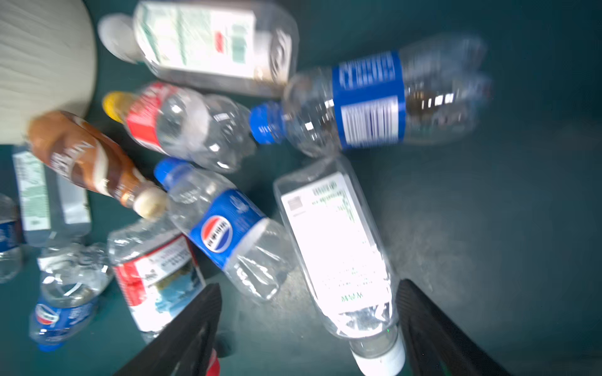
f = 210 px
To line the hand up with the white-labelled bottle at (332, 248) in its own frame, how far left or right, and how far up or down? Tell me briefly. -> It's 0.02 m to the right and 0.02 m down.
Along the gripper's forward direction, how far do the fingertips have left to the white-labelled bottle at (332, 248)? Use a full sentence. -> The remaining forward travel before the fingers are even with the white-labelled bottle at (332, 248) is 0.05 m.
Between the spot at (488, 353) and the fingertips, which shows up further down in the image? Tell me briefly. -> The spot at (488, 353) is further down in the image.
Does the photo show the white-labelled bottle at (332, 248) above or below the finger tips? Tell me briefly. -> In the photo, the white-labelled bottle at (332, 248) is above the finger tips.
